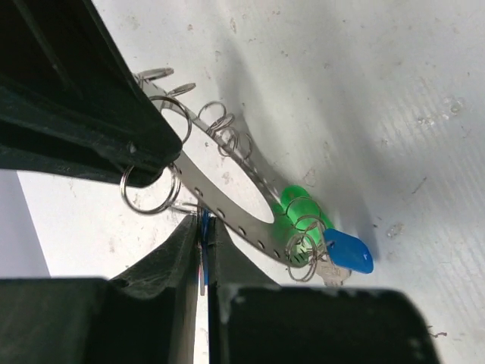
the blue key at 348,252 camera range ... 19 cm
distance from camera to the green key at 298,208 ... 21 cm
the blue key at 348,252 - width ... 2 cm
